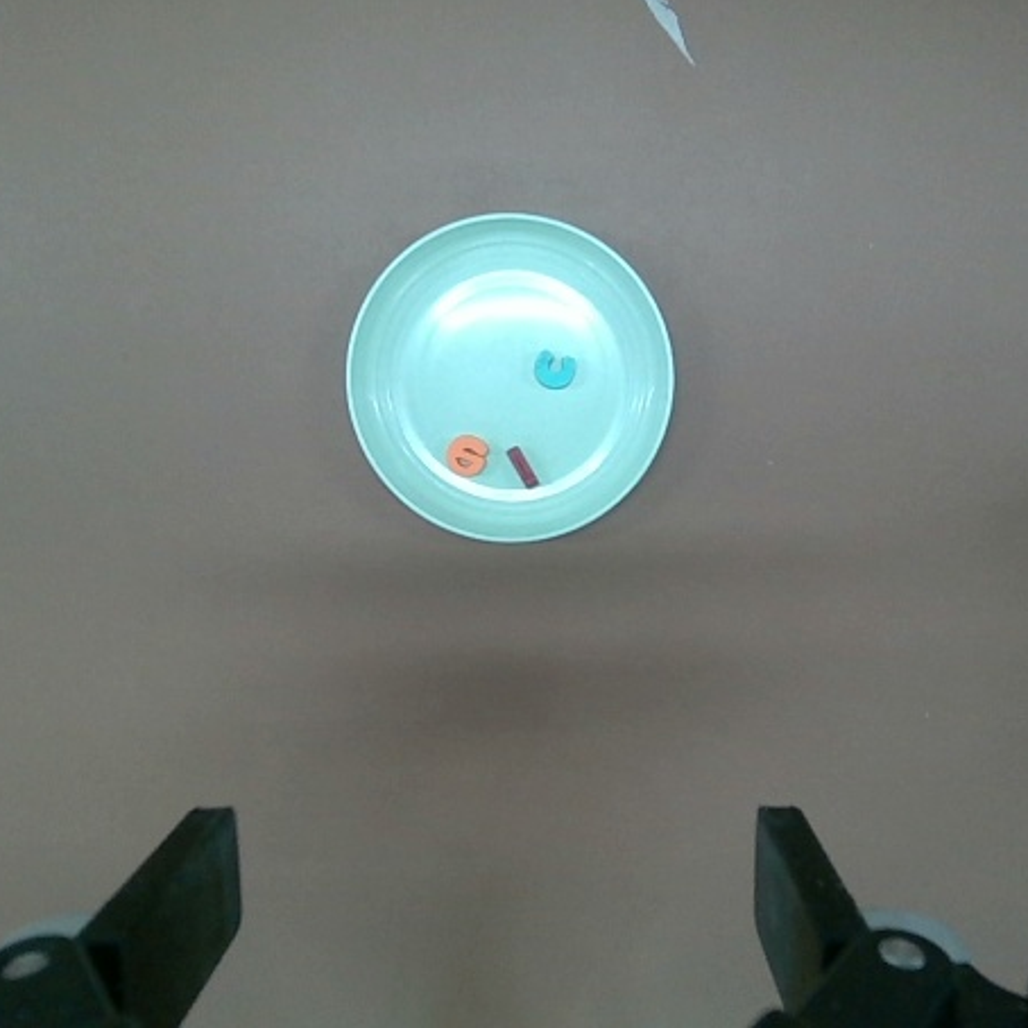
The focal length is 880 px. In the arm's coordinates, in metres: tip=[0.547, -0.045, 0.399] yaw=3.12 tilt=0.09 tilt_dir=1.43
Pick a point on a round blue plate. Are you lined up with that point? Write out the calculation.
Round blue plate: at (499, 290)
Where the gripper would land: (545, 485)
Gap right in the picture ≈ -0.026 m
Gap up in the picture ≈ 0.120 m
Picture right, in the arm's axes = (cos(yaw), sin(yaw)) = (cos(3.12), sin(3.12)) = (-1.000, 0.022)
Picture up, in the arm's axes = (-sin(yaw), cos(yaw)) = (-0.022, -1.000)
Move = gap right · picture right + gap up · picture up = -0.026 · (-1.000, 0.022) + 0.120 · (-0.022, -1.000) = (0.023, -0.121) m
New position = tip + move = (0.547, -0.045) + (0.023, -0.121) = (0.570, -0.166) m
Distance to move = √(0.023² + (-0.121)²) = 0.123 m
Lined up (within 0.02 m)? 0.123 ≥ 0.02, so no
